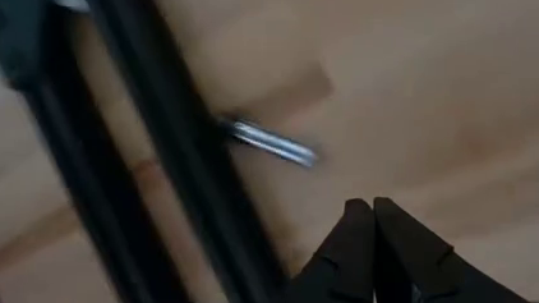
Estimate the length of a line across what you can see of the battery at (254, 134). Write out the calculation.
True span ≈ 4.4 cm
Edge pixels: (221, 121), (315, 160)
Apparent span = sqrt((315 - 221)^2 + (160 - 121)^2) = 102 px
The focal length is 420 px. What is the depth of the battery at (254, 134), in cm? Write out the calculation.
Depth = focal length * true span / apparent span = 420 * 4.4 / 102 = 18.1 cm
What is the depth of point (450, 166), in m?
0.15
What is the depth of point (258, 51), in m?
0.17
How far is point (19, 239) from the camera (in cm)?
23.1
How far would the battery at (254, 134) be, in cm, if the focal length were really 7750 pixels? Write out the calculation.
Depth = focal length * true span / apparent span = 7750 * 4.4 / 102 = 334.3 cm
